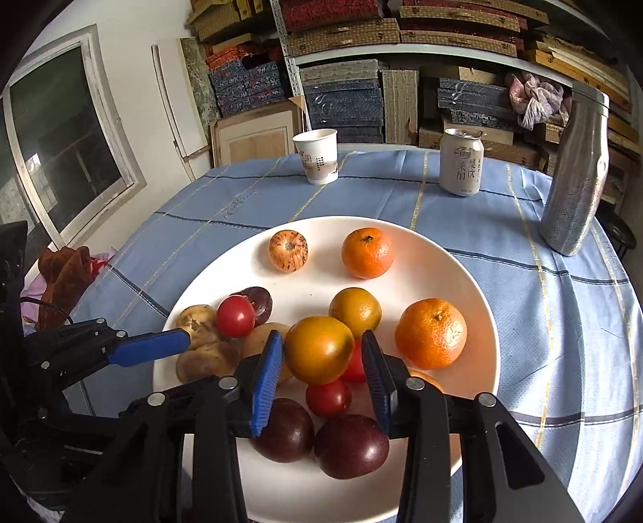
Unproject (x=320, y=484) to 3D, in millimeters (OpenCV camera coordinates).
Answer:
(-2, 123, 106)

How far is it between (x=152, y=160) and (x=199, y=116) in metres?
0.427

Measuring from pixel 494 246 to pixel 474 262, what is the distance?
0.044 meters

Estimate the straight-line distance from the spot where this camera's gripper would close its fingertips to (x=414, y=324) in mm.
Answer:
55

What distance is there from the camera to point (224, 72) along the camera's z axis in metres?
1.058

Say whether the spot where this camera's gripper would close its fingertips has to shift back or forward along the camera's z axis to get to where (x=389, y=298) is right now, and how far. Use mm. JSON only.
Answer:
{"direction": "forward", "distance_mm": 71}

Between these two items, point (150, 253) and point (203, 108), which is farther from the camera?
point (203, 108)

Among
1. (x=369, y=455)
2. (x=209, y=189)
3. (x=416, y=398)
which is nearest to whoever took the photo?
(x=416, y=398)

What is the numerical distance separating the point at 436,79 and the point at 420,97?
0.446 feet

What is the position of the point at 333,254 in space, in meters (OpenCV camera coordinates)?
(0.010, -0.020, 0.243)

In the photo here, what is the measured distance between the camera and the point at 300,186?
405 mm

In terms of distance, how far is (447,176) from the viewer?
0.301 metres

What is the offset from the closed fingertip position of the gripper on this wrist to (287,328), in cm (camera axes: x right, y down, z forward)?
(-2.5, 0.0, 3.4)

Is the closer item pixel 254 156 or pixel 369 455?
pixel 369 455

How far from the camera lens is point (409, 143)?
1.049 meters

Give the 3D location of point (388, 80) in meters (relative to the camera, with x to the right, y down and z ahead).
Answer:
(0.303, -0.896, 0.856)

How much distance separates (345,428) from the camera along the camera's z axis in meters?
0.105

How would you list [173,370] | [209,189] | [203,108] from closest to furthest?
[173,370] → [209,189] → [203,108]

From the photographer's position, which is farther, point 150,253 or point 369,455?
point 150,253

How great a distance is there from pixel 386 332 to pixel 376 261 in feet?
0.188

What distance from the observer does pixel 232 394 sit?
7.2 cm

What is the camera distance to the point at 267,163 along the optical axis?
52.0cm

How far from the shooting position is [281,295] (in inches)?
8.79

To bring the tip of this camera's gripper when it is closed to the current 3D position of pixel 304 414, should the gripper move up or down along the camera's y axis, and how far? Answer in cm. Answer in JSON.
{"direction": "down", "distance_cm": 3.9}

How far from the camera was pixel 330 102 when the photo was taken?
1025 millimetres

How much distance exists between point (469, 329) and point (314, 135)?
37.3cm

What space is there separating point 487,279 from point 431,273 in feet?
0.226
